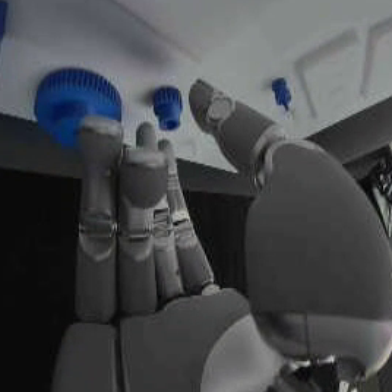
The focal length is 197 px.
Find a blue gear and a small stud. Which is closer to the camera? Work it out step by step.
Blue gear: at (77, 99), depth ≈ 9.9 cm
Small stud: at (167, 104), depth ≈ 12.6 cm
Comparison: 9.9 < 12.6
Answer: blue gear
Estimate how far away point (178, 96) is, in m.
0.131
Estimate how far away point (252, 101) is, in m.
0.175
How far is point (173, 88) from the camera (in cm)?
13.2
